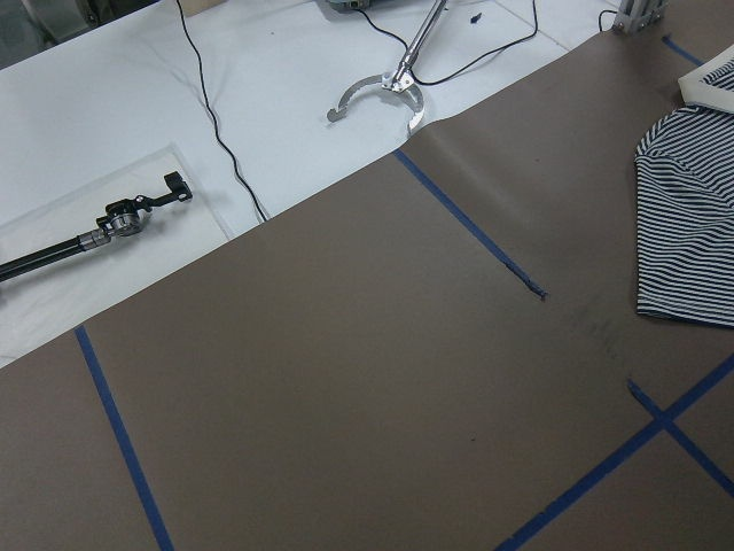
**Question:** Compare pixel column 135, row 211 with pixel column 14, row 409: which one is closer to the camera?
**Answer:** Pixel column 14, row 409

**Question:** depth of pixel column 315, row 340
No need to be exact.
**Answer:** Roughly 52 cm

**Question:** Estimate the distance between the camera and pixel column 427, row 334. No need to be exact.
**Answer:** Roughly 52 cm

**Question:** Compared with pixel column 444, row 319, is pixel column 31, row 92 closer to the camera?
**Answer:** No

